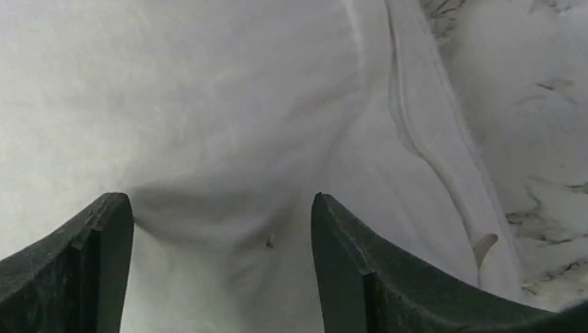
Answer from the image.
Give the depth of point [251, 209] relative to the camera. A rough figure will do. Say it as you would aloud.
One hundred fifty-six millimetres
Give the depth of point [90, 182] relative to the camera. A rough figure will do. Say it as you would aloud.
One hundred sixty millimetres
Give the depth of point [500, 64] relative to the camera. A rough figure will do. Say it as you would aloud.
Two hundred sixty-five millimetres
Give the depth of point [374, 42] relative to the camera. A rough figure will do. Say it as you would aloud.
One hundred sixty-eight millimetres
Give the depth of point [153, 28] relative to the camera. A rough figure will do. Say it as you would aloud.
One hundred fifty-nine millimetres
Give the depth of point [11, 33] relative to the camera. A rough figure will do. Say it as you would aloud.
One hundred sixty-six millimetres
Length of the straight line joining point [90, 182] and point [153, 28]? A rough figure will do. Say it as you would aloud.
Fifty-one millimetres
Estimate the camera's range to point [468, 191]. A rough figure will do. Say it as you would aloud.
One hundred seventy-five millimetres
